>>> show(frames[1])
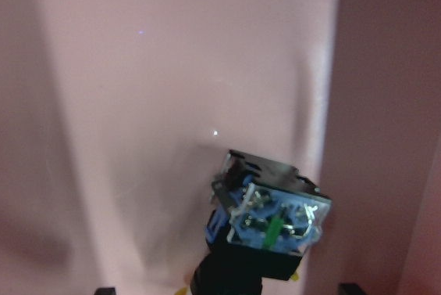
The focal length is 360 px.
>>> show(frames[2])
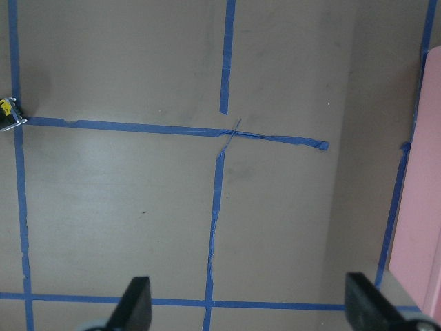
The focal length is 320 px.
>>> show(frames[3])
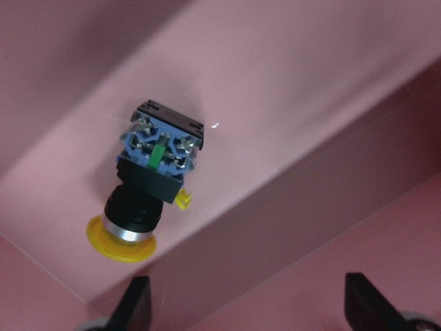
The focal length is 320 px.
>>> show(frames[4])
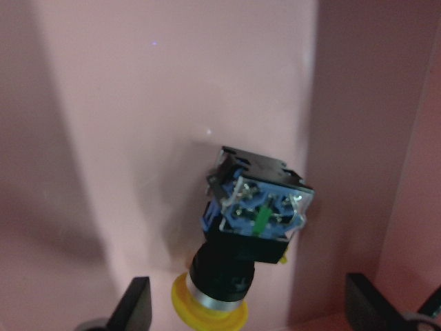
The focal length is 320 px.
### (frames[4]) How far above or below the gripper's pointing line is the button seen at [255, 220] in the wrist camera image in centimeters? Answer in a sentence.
In the gripper frame, the vertical correction needed to align with the button seen at [255, 220] is 4.0 cm up.

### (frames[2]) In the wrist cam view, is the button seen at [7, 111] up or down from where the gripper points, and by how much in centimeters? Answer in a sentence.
Seen from the wrist camera, the button seen at [7, 111] sits off the gripper axis vertically, at 9.7 cm up.

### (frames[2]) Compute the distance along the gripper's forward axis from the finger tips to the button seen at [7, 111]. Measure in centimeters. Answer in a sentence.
Ignoring sideways offset, the button seen at [7, 111] is ahead of the fingertips along the gripper's axis by 19.2 cm.

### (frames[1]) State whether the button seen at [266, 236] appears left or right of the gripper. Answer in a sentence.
With the gripper as reference, the button seen at [266, 236] sits to the right.

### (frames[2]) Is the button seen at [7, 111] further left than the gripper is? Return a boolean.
True

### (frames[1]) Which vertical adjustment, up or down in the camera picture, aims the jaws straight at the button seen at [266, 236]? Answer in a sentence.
As shown by the wrist cam, the gripper reaches the button seen at [266, 236] in aim by moving up.

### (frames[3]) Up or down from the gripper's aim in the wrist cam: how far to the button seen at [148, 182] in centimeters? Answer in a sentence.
In the eye-in-hand camera, the up/down gap between the gripper's aim and the button seen at [148, 182] is 5.1 cm up.

